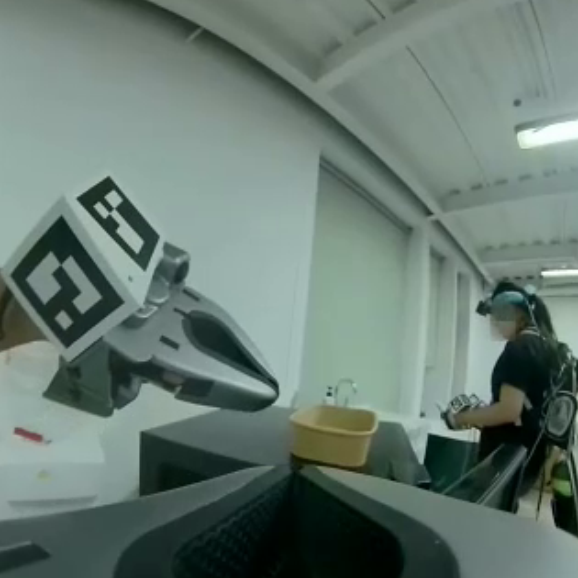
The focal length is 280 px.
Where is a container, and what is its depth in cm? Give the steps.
Pixel: (333, 435)
Opposite edges: (292, 430), (370, 441)
Size in pixels = √((370 − 292)² + (441 − 430)²) = 79 px
Real size ≈ 9.5 cm
Distance = focal length × real size ÷ size in pixels = 280 × 9.5 ÷ 79 = 33.7 cm
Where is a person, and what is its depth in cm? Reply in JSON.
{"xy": [527, 378], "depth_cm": 91.6}
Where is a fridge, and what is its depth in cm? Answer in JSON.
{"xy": [206, 448], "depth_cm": 30.7}
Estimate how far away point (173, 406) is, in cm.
103.9
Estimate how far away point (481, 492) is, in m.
0.257
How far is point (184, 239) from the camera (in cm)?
104.9
